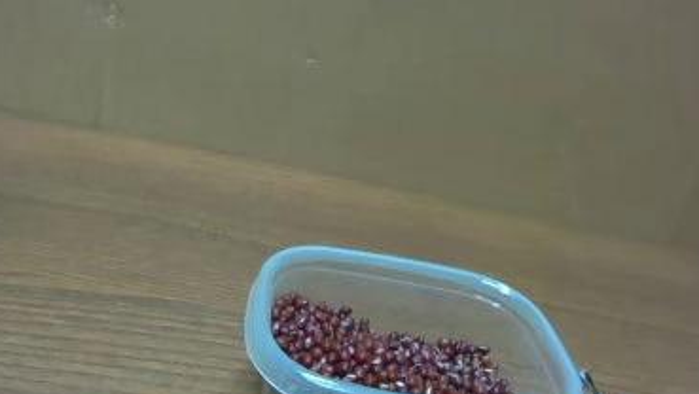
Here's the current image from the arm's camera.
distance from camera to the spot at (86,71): 57 cm
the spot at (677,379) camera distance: 45 cm
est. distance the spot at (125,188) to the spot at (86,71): 15 cm
